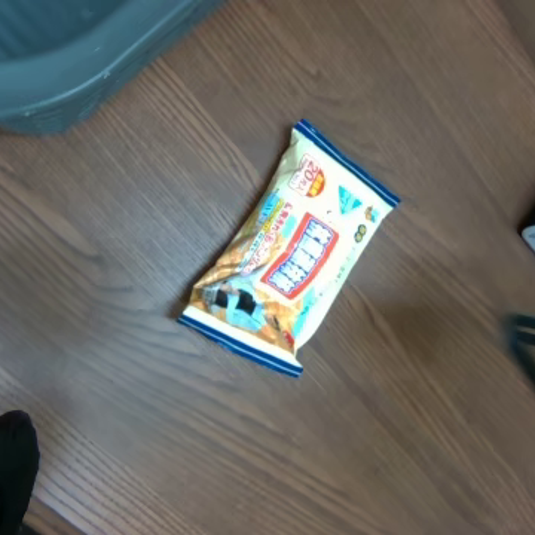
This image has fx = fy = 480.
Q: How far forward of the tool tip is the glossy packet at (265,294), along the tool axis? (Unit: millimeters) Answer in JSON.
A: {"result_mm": 328}
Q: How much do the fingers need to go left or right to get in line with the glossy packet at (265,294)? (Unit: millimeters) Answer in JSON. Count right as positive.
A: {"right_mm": -16}
